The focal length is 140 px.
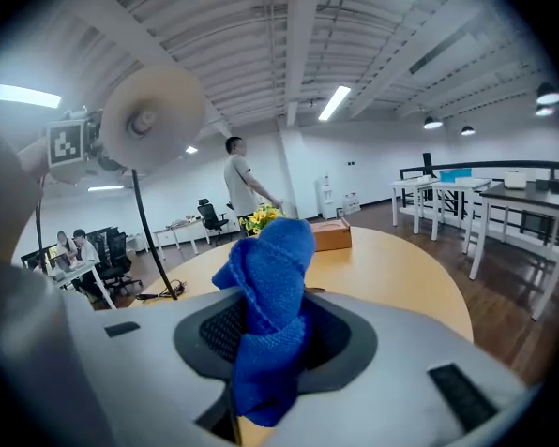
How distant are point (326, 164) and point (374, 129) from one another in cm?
202.9

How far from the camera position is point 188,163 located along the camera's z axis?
3535 millimetres

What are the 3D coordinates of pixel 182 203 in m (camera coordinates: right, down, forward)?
(-3.012, -0.583, 3.819)

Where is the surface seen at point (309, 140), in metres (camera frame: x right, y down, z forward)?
(0.812, -2.252, 3.411)

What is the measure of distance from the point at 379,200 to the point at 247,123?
4.488 metres

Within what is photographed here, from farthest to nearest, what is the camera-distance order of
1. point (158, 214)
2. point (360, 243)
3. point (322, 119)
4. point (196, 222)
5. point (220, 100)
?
point (158, 214) → point (196, 222) → point (322, 119) → point (220, 100) → point (360, 243)

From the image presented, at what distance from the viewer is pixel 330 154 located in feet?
11.571

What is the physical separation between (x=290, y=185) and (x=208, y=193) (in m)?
2.378

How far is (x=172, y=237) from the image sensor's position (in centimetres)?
420.1

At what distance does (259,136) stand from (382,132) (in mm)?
3785

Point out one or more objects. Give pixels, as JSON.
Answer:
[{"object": "bunched blue cloth", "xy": [271, 290]}]

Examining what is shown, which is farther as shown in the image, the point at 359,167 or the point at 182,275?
the point at 359,167

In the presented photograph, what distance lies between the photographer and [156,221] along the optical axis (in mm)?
3903

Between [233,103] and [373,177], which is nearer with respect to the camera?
[233,103]

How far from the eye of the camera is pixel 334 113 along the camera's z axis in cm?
322.5

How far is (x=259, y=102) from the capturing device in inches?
94.79

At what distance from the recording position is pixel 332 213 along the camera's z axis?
357.9 centimetres

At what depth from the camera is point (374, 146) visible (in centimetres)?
344.4
